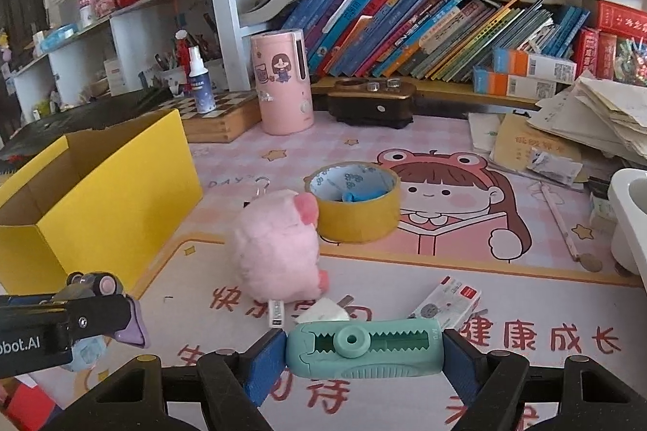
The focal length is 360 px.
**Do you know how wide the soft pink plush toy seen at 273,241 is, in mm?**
61 mm

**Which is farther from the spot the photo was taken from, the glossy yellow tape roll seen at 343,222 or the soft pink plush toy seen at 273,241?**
the glossy yellow tape roll

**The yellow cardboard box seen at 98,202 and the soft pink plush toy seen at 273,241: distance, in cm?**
17 cm

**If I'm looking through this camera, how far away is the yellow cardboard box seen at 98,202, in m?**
0.24 m

